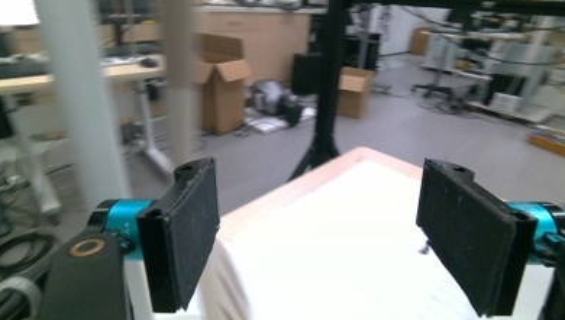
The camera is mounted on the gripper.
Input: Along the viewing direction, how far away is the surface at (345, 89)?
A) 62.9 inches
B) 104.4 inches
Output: B)
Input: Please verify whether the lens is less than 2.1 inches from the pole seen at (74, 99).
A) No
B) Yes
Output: A)
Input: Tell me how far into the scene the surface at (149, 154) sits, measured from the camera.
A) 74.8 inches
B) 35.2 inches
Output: A)
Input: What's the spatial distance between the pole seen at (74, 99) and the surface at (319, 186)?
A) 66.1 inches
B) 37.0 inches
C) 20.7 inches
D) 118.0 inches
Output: C)
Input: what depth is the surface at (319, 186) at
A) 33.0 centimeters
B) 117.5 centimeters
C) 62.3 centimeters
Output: C)
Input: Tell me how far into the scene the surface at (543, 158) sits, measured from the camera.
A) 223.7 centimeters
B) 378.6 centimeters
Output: A)
